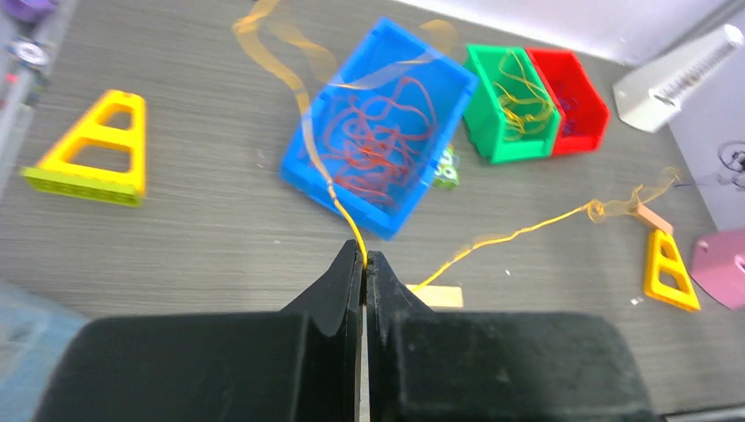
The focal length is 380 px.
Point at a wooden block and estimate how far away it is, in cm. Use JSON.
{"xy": [645, 214], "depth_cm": 65.5}
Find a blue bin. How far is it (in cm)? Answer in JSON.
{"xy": [389, 46], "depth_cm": 50.8}
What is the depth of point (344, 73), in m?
0.431
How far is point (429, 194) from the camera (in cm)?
53.8
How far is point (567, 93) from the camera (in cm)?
68.4
